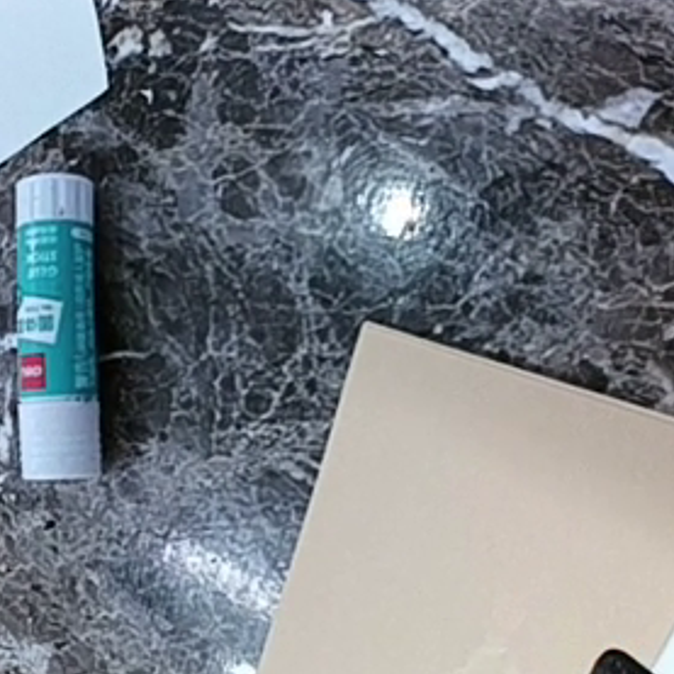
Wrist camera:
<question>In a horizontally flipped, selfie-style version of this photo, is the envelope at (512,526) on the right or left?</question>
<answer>Left</answer>
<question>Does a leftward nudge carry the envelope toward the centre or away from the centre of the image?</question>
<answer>Toward the centre</answer>
